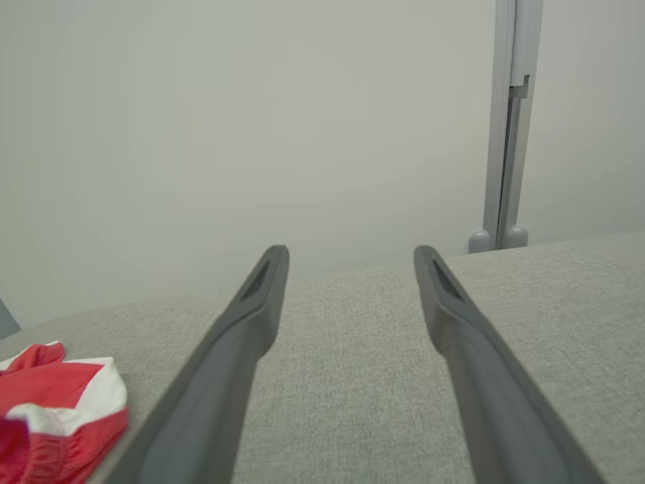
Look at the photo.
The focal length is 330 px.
**Looking at this photo, what's the depth of the spot at column 579, row 305?**
About 20.9 centimetres

**Does the gap between the lens and the spot at column 349, row 31 exceed 110 centimetres? Return a boolean.**
False

**Depth reading at the spot at column 412, row 130?**
About 51.0 centimetres

**When you look at this picture and think about how far things are from the camera, which would you say is nearer, the spot at column 3, row 148 or the spot at column 164, row 320?**
The spot at column 164, row 320

